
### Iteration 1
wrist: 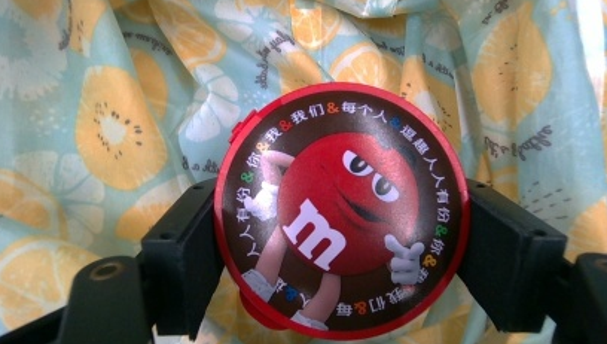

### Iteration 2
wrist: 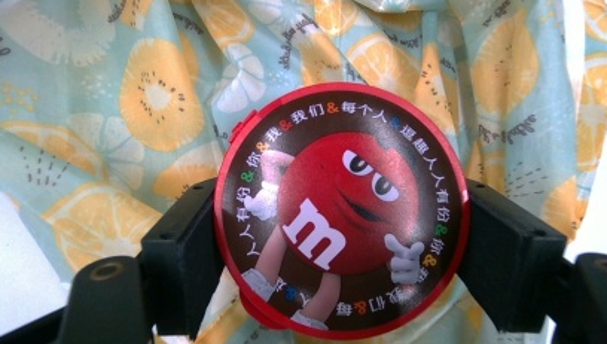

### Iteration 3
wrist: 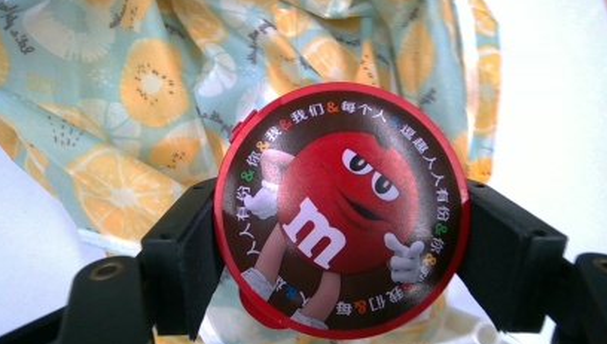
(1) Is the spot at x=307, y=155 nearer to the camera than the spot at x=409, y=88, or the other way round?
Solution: The spot at x=307, y=155 is nearer.
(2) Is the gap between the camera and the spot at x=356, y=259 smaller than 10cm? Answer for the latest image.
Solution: Yes
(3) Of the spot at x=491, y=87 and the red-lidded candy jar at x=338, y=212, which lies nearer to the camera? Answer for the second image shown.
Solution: The red-lidded candy jar at x=338, y=212.
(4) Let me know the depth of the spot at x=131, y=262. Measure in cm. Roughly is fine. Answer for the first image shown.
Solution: Approximately 7cm.
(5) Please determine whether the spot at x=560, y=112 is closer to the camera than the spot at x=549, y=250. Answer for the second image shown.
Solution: No
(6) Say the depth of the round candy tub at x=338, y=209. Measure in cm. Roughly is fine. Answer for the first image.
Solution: Roughly 8cm.
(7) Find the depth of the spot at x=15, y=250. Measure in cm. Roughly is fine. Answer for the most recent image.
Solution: I'd estimate 18cm.
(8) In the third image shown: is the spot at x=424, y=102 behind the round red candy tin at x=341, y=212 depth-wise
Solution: Yes
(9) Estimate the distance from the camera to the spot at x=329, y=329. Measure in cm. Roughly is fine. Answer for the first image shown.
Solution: I'd estimate 8cm.
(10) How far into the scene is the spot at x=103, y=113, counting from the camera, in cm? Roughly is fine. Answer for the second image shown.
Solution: Roughly 14cm.
